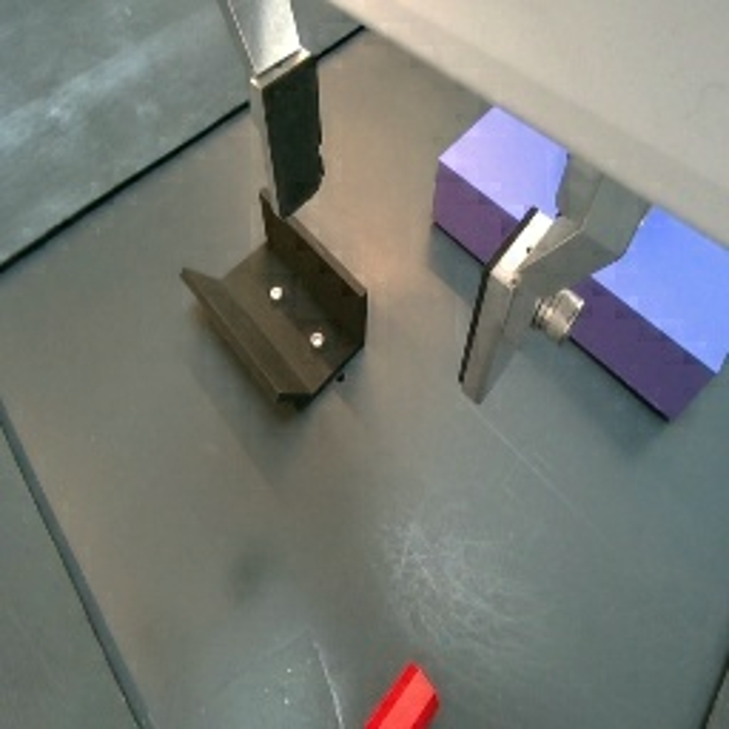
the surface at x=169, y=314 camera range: 37.1 cm
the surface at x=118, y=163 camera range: 42.8 cm
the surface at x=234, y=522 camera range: 29.7 cm
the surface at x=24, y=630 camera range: 24.2 cm
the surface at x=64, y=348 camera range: 35.7 cm
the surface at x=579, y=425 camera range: 32.8 cm
